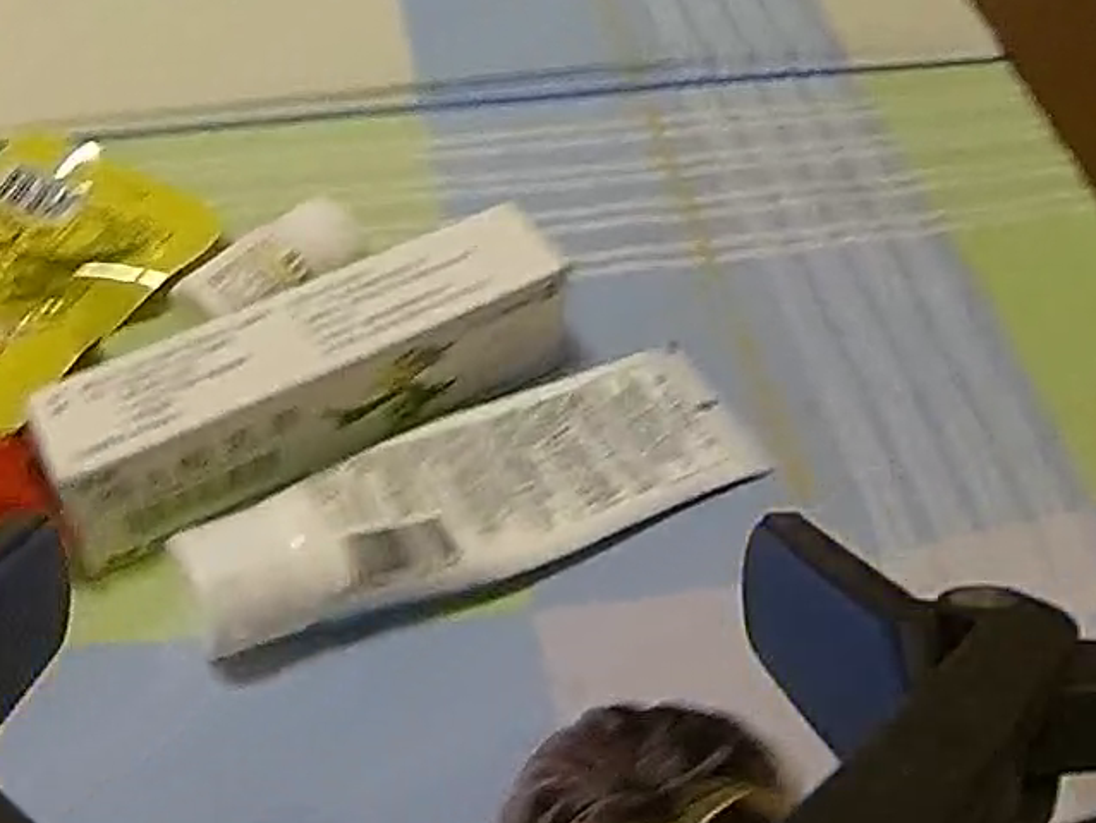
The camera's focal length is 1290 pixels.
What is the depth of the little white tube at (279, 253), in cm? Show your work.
Real span ≈ 4.9 cm
Edge pixels: (179, 300), (353, 220)
Apparent span = sqrt((353 - 179)^2 + (300 - 220)^2) = 192 px
Depth = focal length * real span / apparent span = 1290 * 4.9 / 192 = 32.9 cm
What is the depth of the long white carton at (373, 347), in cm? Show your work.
Real span ≈ 12.2 cm
Edge pixels: (53, 491), (564, 263)
Apparent span = sqrt((564 - 53)^2 + (491 - 263)^2) = 560 px
Depth = focal length * real span / apparent span = 1290 * 12.2 / 560 = 28.1 cm
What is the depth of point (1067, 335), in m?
0.32
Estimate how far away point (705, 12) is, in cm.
42.1
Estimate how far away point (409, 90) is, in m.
0.39
